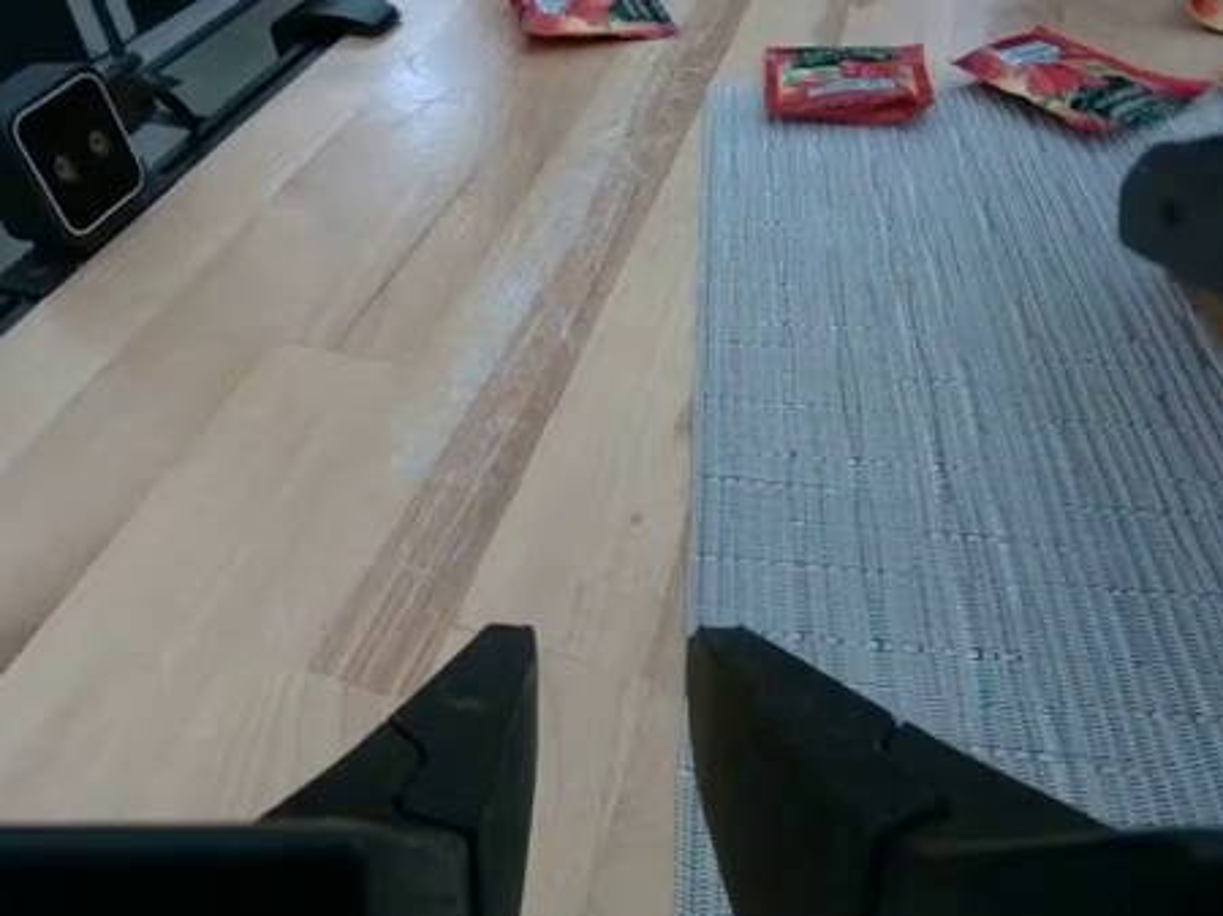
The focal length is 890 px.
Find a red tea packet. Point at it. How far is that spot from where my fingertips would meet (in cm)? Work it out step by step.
Where the fingertips would meet: pixel (612, 645), depth ≈ 10.9 cm
Red tea packet: pixel (827, 82), depth ≈ 35.8 cm
Forward = object depth - fingertip depth = 35.8 - 10.9 = 24.9 cm
Right of the fingertips ≈ 11.2 cm
Down from the fingertips ≈ -18.6 cm
Total distance = √(forward² + right² + down²) = √(24.9² + 11.2² + (-18.6)²) = 33.0 cm
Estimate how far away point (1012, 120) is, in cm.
34.2
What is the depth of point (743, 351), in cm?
26.4
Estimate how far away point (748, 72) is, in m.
0.382
